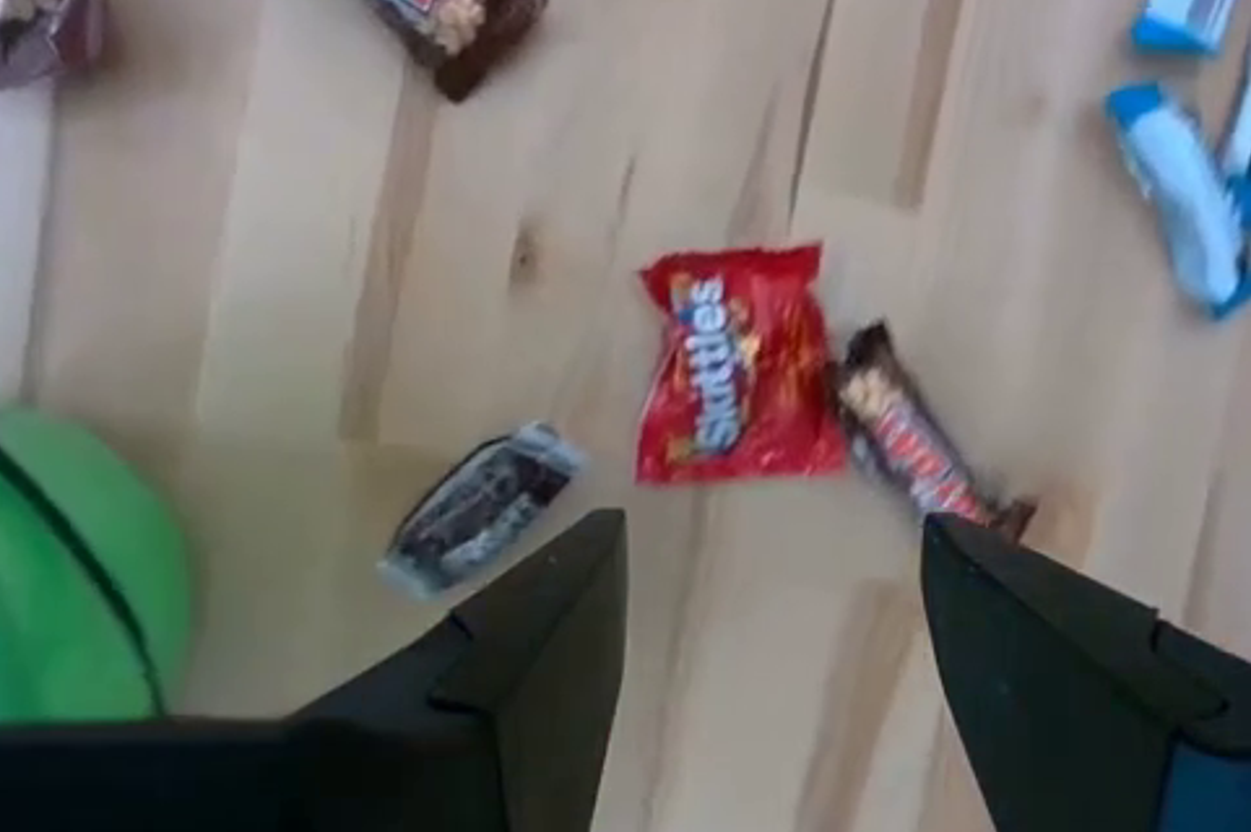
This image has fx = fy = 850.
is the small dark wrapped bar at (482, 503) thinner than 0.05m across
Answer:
yes
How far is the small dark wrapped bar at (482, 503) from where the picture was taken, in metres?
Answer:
about 0.260m
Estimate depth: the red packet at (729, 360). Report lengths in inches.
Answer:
about 10.4in
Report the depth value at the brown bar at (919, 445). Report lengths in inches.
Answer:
about 10.5in
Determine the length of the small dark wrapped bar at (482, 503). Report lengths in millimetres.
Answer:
about 66mm
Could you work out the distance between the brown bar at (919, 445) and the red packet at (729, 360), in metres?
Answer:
about 0.066m
